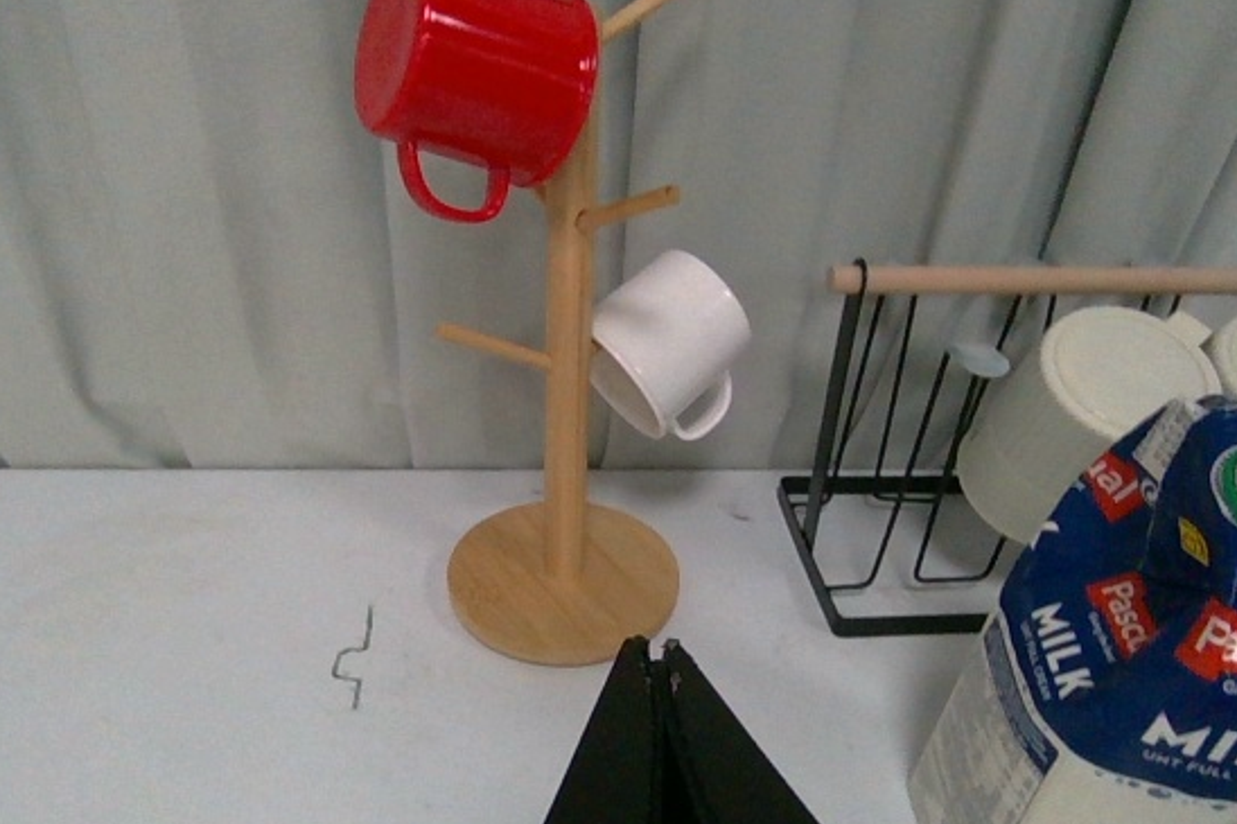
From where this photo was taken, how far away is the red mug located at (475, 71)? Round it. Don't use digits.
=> thirty-one centimetres
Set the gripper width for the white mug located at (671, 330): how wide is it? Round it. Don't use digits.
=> nine centimetres
